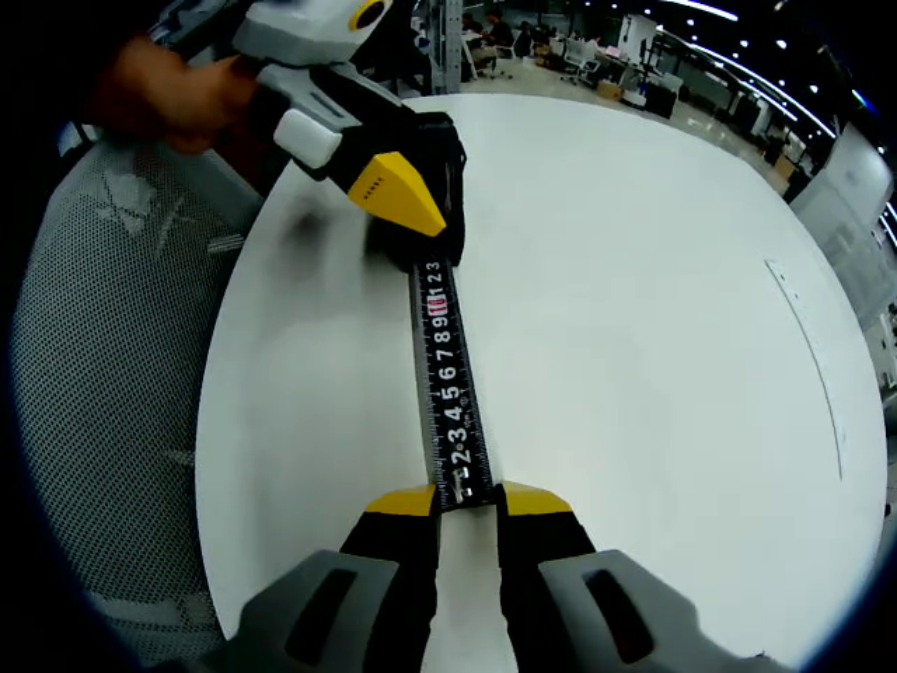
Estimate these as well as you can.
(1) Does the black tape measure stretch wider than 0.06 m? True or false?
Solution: False.
